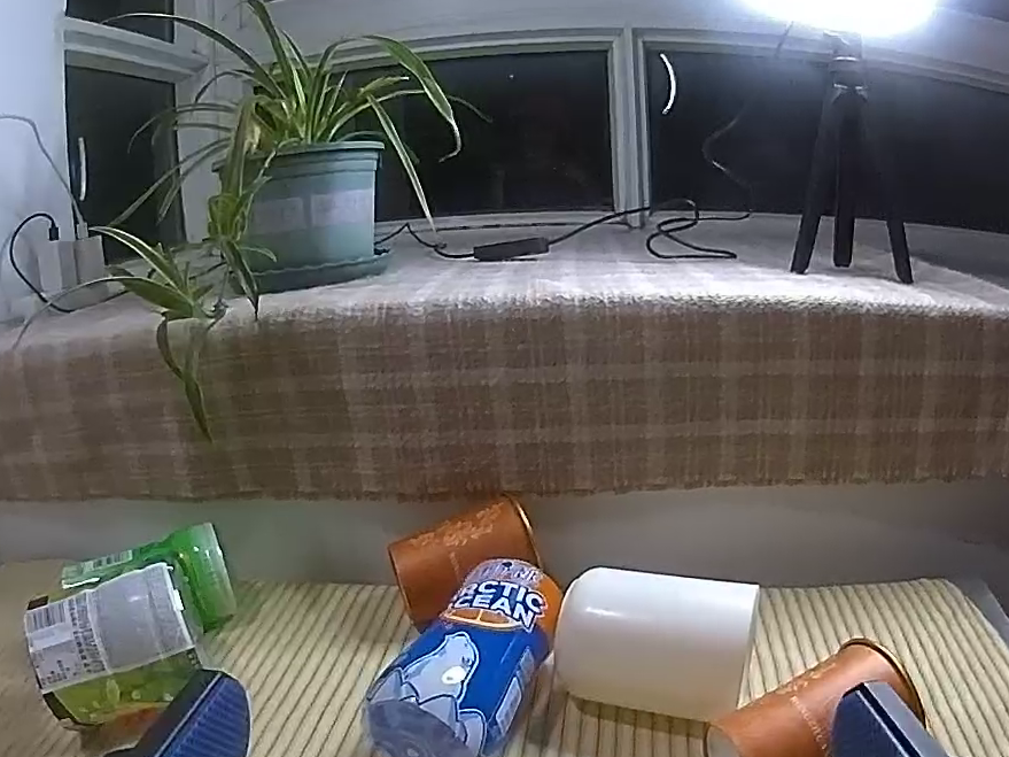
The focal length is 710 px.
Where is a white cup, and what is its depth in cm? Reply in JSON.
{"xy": [659, 643], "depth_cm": 32.8}
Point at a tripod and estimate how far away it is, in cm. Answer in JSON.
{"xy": [845, 134], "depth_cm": 47.0}
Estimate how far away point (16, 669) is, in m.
0.379
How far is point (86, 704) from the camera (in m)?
0.313
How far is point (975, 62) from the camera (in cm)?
97.2
